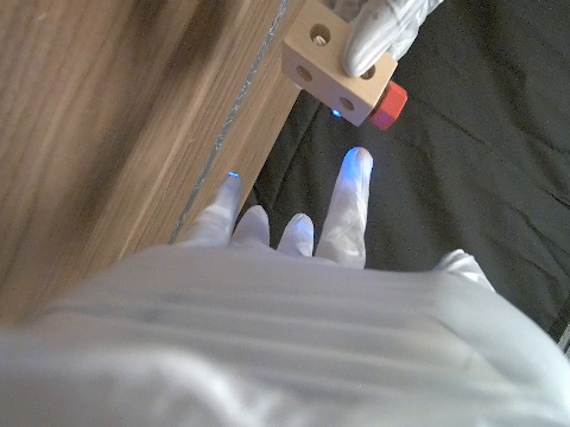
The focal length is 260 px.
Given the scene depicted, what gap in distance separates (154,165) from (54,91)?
4.37 inches

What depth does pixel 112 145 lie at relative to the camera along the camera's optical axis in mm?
221

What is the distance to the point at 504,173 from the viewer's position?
1.857ft

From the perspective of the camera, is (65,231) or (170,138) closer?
(65,231)

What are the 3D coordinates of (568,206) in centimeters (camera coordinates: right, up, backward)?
(66.8, 1.5, -55.0)

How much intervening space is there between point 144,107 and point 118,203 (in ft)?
0.275

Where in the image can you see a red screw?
[386, 102]

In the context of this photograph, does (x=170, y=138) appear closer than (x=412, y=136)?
Yes

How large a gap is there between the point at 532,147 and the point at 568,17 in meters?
0.280

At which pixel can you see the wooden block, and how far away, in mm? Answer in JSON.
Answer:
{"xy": [333, 64], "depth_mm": 152}

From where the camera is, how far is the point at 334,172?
0.614 meters

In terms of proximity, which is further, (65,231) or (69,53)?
(65,231)

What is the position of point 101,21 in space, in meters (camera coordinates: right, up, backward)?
(-0.106, 0.104, -0.172)

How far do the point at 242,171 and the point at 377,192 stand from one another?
1.015 ft

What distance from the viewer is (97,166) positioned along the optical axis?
218mm

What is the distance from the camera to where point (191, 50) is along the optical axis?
24.8 centimetres

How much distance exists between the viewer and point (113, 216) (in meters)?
0.259

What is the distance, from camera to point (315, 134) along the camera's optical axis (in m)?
0.619

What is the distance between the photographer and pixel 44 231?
0.672 feet
